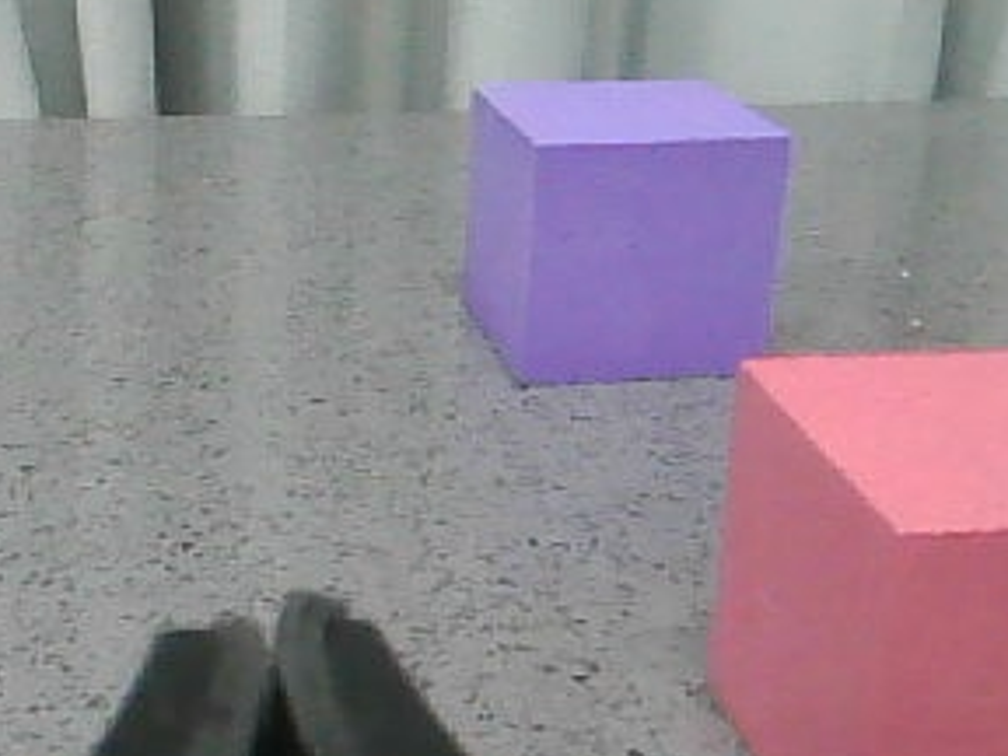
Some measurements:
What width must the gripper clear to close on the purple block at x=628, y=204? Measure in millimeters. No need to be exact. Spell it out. seventy-six millimetres
